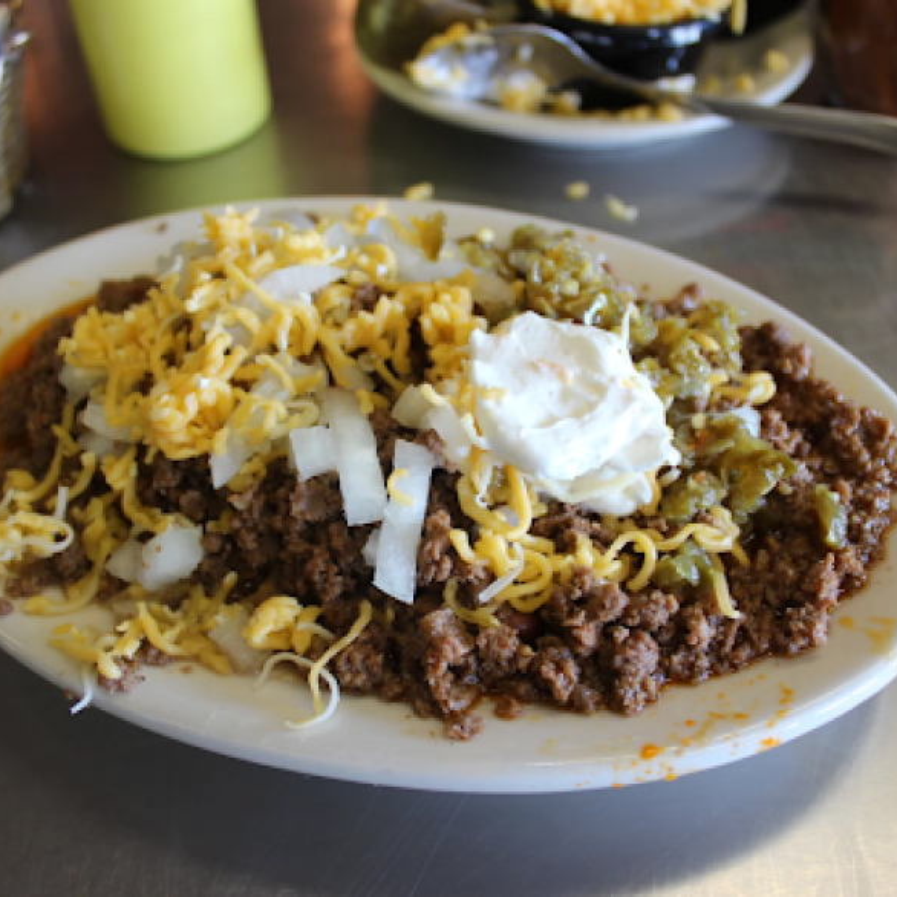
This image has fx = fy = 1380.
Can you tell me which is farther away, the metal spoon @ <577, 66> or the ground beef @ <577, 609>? metal spoon
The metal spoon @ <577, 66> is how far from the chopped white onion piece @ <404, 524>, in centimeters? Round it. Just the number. 29
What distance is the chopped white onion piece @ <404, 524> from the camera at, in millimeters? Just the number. 348
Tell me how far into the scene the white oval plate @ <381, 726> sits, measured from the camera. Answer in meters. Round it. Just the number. 0.33
